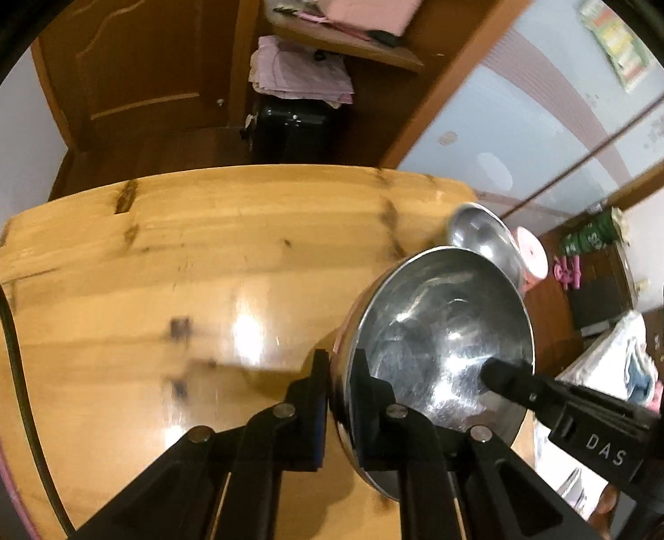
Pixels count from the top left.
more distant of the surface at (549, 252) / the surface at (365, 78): the surface at (549, 252)
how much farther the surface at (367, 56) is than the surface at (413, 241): 10 cm
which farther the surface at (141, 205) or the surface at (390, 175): the surface at (390, 175)
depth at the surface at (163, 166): 94 cm
